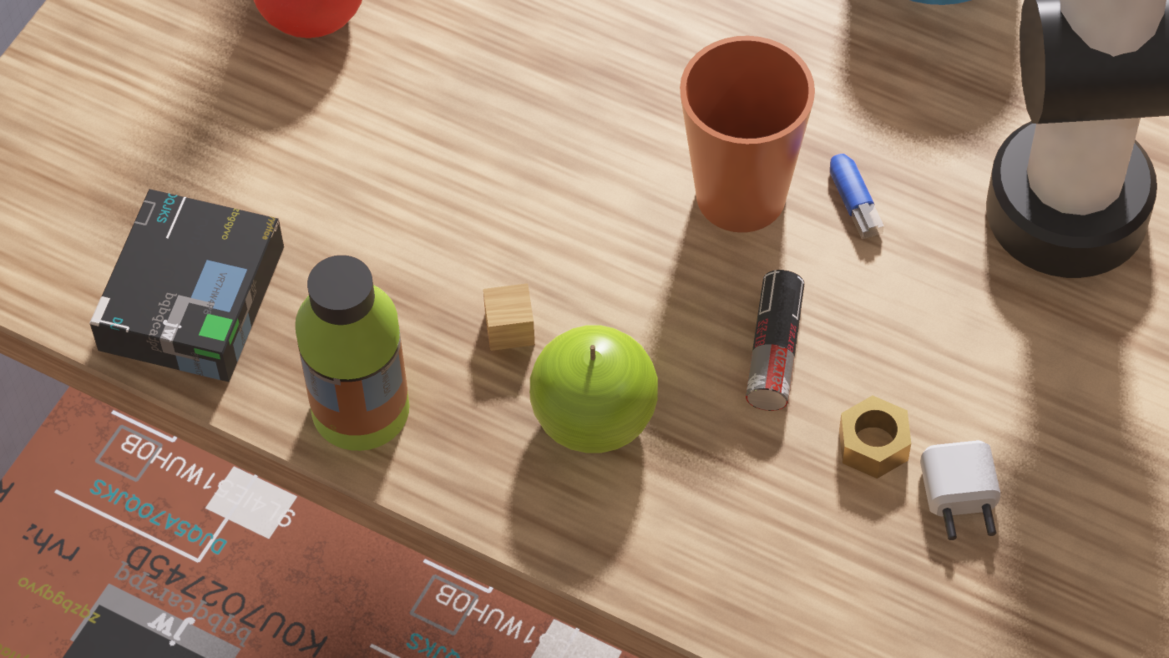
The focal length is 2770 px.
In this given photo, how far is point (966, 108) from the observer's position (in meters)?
1.453

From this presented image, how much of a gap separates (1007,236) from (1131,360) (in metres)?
0.087

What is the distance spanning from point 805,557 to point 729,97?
241 millimetres

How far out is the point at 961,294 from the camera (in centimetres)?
139.2

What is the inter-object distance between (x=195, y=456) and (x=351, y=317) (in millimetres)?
1102

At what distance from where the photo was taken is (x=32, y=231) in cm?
142.0

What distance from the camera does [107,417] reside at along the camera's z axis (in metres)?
2.360

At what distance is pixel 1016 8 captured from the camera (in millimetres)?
1488

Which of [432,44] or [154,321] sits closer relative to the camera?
[154,321]

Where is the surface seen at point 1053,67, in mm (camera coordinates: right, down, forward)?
(215, -120, 1272)

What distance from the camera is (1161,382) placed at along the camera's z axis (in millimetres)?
1363

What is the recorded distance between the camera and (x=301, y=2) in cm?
144.2

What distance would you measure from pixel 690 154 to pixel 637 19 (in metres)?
0.137

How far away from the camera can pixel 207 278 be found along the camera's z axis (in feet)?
4.496

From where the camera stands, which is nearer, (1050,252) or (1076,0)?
(1076,0)

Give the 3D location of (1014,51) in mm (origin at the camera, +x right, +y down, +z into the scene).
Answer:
(229, -148, 1473)

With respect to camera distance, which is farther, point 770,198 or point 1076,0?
point 770,198
